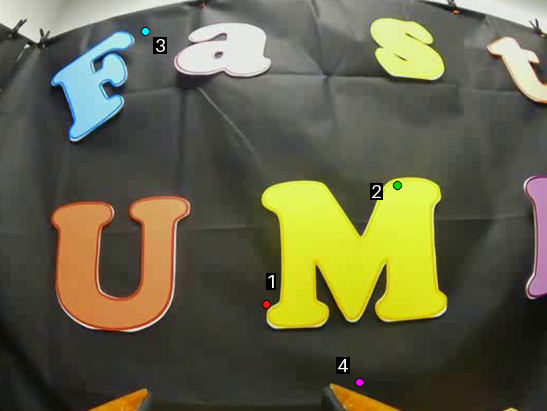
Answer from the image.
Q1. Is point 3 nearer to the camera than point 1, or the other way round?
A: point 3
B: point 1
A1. B

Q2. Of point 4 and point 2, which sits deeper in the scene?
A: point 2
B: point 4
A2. A

